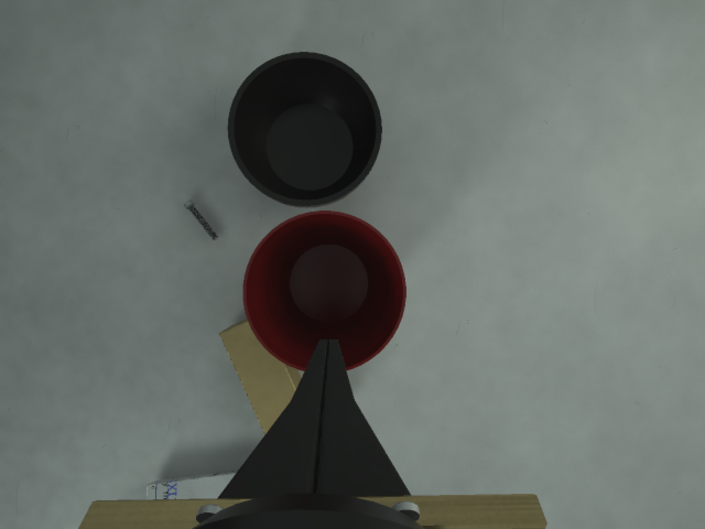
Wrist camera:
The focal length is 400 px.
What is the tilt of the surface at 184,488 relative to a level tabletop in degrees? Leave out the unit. 20
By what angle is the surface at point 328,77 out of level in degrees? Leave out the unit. 78
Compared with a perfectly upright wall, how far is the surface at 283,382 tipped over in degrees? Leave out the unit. 89
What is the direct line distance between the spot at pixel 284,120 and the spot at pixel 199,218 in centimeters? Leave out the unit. 7.8
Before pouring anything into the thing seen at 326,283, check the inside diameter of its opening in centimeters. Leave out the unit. 6.6
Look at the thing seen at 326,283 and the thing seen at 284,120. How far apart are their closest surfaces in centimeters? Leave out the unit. 1.1
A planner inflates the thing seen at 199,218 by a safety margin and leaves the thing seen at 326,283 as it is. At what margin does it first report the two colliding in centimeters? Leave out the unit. 4.6
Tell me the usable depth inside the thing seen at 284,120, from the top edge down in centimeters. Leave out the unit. 3.2
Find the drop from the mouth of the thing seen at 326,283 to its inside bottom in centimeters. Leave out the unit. 7.2
